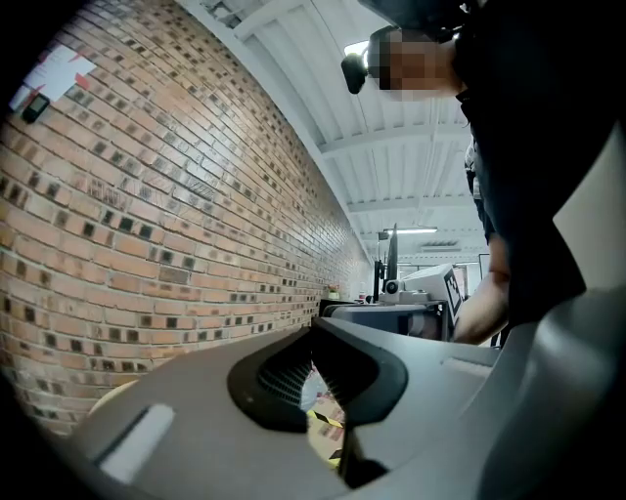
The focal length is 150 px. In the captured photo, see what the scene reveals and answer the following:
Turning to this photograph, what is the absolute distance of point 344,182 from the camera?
2.447 meters

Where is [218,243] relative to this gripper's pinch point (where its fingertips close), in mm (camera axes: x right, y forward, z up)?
(-449, 511, 71)

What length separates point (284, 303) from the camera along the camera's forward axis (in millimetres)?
1024

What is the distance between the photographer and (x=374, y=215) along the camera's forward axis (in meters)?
3.177

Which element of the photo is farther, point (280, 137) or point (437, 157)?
point (437, 157)

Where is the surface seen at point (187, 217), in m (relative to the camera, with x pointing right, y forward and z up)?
(-0.511, 0.488, 0.123)

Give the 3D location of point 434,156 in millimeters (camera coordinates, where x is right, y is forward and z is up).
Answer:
(1826, 1628, 1367)

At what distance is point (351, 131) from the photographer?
1680mm

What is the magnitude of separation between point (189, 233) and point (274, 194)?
2.140 feet

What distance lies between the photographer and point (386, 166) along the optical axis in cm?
200.9

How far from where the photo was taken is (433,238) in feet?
11.192

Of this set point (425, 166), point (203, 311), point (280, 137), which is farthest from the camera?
point (425, 166)

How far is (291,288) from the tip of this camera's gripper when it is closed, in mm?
1066

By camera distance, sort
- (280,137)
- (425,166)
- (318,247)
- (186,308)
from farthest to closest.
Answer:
(425,166)
(318,247)
(280,137)
(186,308)

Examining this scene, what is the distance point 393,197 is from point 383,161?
3.415ft

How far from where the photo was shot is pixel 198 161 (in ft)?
1.686

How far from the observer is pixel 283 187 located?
1114 millimetres

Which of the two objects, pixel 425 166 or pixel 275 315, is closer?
pixel 275 315

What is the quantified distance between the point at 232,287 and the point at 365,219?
3.269 metres

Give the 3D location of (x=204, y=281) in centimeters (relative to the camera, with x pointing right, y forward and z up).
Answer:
(-46.3, 54.3, -14.7)

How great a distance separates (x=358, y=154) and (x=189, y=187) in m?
2.110

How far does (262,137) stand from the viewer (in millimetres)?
906

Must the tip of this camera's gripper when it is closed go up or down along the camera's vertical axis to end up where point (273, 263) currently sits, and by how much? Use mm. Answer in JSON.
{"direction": "down", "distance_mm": 52}

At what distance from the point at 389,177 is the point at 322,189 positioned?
134.1cm

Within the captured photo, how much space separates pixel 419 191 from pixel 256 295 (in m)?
3.241

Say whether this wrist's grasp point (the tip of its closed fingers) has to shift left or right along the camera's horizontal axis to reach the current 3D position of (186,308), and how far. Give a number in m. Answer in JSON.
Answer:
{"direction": "left", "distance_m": 0.505}
